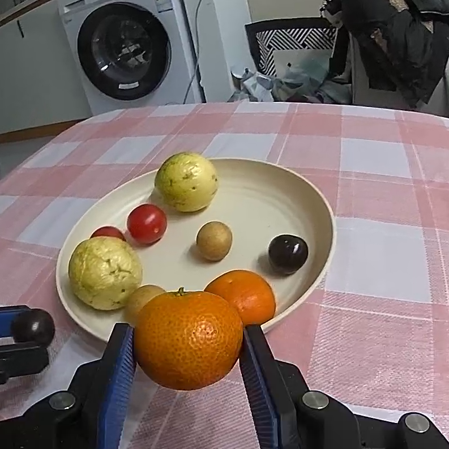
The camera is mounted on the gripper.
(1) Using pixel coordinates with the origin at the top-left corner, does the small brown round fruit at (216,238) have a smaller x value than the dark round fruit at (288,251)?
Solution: Yes.
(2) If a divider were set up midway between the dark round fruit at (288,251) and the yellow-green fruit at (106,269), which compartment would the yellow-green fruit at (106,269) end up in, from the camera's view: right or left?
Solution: Left.
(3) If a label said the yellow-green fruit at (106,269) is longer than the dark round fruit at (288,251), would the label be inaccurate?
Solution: No.
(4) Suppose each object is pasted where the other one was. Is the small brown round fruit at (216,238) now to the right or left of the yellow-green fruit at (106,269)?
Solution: Left.
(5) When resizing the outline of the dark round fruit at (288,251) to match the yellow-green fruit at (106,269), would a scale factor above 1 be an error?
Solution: No.
